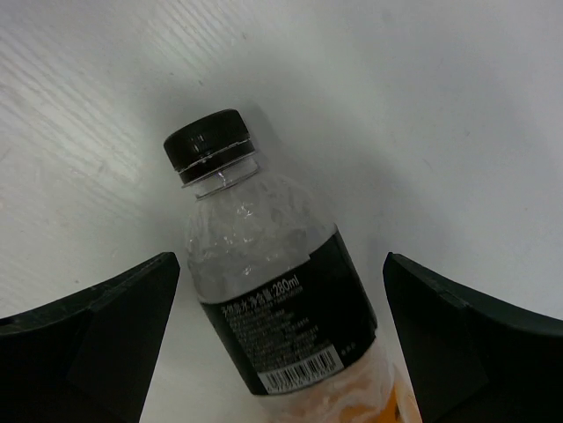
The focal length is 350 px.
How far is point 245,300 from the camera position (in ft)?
0.380

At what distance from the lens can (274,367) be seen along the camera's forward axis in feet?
0.400

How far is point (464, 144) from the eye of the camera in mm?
170

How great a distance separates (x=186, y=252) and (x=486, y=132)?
159 millimetres

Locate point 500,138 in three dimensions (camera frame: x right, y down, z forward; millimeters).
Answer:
(111, -36, 172)

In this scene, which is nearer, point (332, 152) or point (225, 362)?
point (332, 152)

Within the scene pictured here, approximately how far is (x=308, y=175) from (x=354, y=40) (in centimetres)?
6.1

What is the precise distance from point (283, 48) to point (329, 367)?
12.5 cm

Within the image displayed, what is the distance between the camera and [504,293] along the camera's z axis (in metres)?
0.207

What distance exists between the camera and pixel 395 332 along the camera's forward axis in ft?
0.667

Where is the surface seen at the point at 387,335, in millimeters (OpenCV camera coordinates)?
(64, 74, 203)

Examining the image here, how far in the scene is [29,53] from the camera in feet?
0.423

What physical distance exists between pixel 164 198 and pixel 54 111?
0.055 meters

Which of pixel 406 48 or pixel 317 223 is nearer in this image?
pixel 317 223

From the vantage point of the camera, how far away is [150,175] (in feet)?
0.496

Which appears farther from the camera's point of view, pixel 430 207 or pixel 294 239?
pixel 430 207

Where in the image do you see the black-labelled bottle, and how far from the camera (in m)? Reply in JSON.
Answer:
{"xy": [283, 310], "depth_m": 0.116}

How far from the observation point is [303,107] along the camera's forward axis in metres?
0.152
